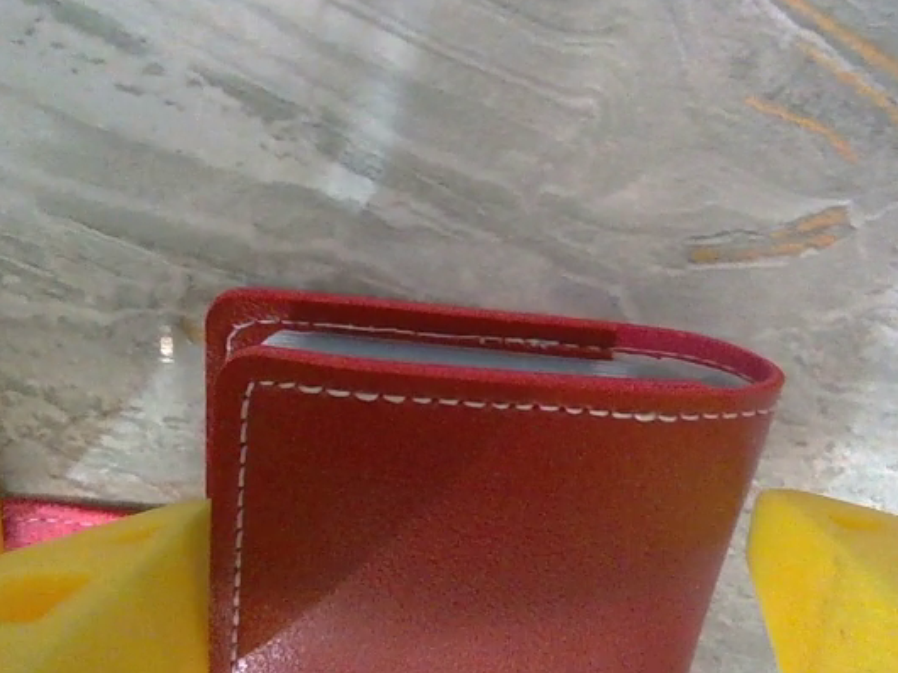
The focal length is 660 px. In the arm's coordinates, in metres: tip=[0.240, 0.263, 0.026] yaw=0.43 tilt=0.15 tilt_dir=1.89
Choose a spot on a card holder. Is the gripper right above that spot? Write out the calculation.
Card holder: pixel (426, 521)
Where the gripper would land: (494, 527)
Gap right in the picture ≈ -0.009 m
Gap up in the picture ≈ 0.010 m
Picture right, in the arm's axes = (cos(yaw), sin(yaw)) = (cos(0.43), sin(0.43)) = (0.909, 0.417)
Picture up, in the arm's axes = (-sin(yaw), cos(yaw)) = (-0.417, 0.909)
Move = gap right × picture right + gap up × picture up = -0.009 × (0.909, 0.417) + 0.010 × (-0.417, 0.909) = (-0.012, 0.005) m
New position = tip + move = (0.240, 0.263) + (-0.012, 0.005) = (0.228, 0.268) m
Distance to move = √((-0.012)² + 0.005²) = 0.013 m
Lined up (within 0.02 m)? 0.013 < 0.02, so yes
